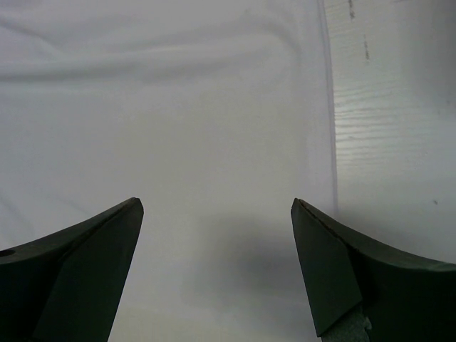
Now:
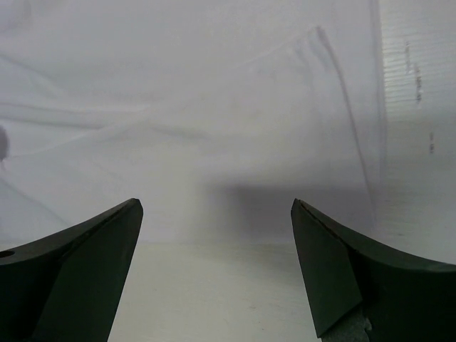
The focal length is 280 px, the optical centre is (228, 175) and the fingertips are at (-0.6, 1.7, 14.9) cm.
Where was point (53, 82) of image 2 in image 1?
[53, 43]
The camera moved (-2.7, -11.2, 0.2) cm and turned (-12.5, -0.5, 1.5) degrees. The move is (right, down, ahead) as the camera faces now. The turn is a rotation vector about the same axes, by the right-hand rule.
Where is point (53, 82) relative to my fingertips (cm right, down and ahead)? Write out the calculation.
Match in image 1: (53, 43)
Lens distortion: small
Without the rotation = (53, 43) rotated by (12.5, 0.5, -1.5) degrees = (27, -35)
Parallax in y = -35 - 82 = -117 px
Pixels from centre = -35 - 175 = -210 px
Depth = (focal length × move down - pixels from centre × move ahead) / parallax = (280 × (-11.2) - (-210) × 0.2) / (-117) = (-3136 - (-42)) / (-117) = -3094 / (-117) = 26.4 cm
Right of the camera ≈ -16.7 cm
Down from the camera ≈ -8.9 cm
From the fingertips = (right, down, depth) - fingertips = (-16.7, -8.9, 26.4) - (-0.6, 1.7, 14.9) = (-16.1, -10.6, 11.5) cm
Between the fingers? no
